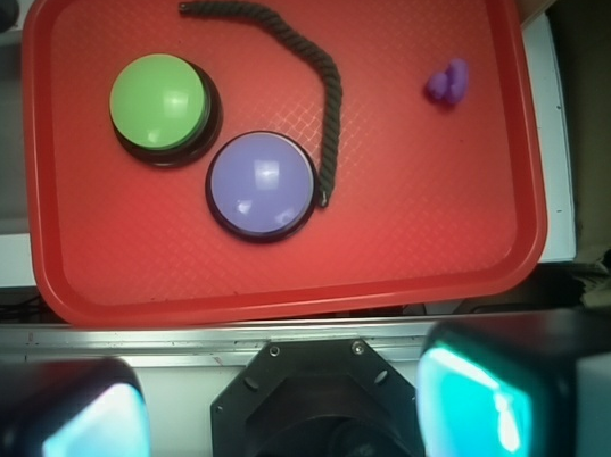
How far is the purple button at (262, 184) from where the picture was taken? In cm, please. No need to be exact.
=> ~27 cm
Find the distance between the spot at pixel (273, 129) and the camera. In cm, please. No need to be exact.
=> ~31 cm
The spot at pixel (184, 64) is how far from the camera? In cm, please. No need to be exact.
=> ~28 cm
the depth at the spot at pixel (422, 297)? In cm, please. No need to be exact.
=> ~30 cm
